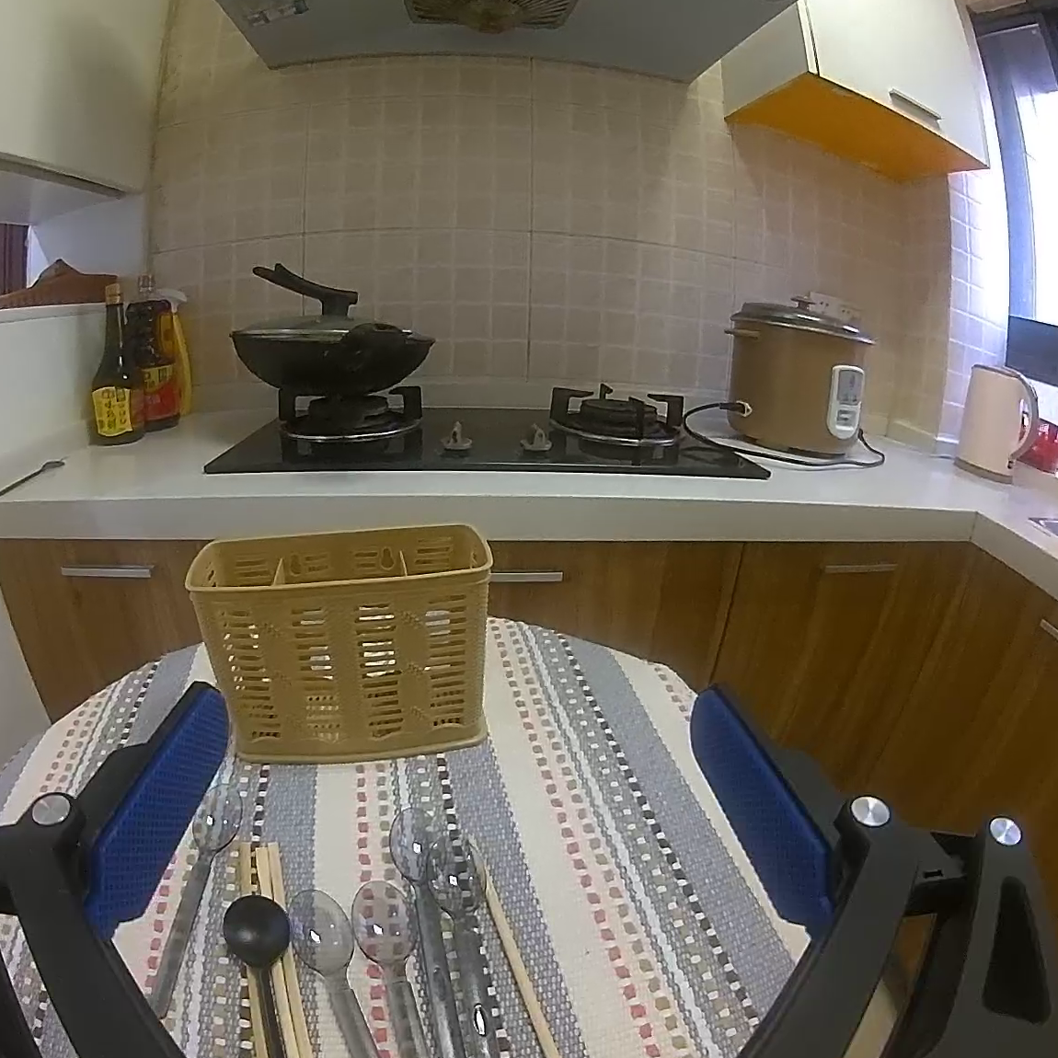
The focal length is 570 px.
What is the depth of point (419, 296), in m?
1.041
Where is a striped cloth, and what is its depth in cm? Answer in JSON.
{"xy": [615, 822], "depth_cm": 31.8}
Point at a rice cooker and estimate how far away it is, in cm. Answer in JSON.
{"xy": [799, 381], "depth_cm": 79.3}
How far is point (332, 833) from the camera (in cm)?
31.3
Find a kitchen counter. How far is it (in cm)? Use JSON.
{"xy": [467, 505], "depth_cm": 57.4}
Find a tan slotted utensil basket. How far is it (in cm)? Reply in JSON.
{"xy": [343, 643], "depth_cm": 33.2}
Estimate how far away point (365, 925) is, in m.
0.253
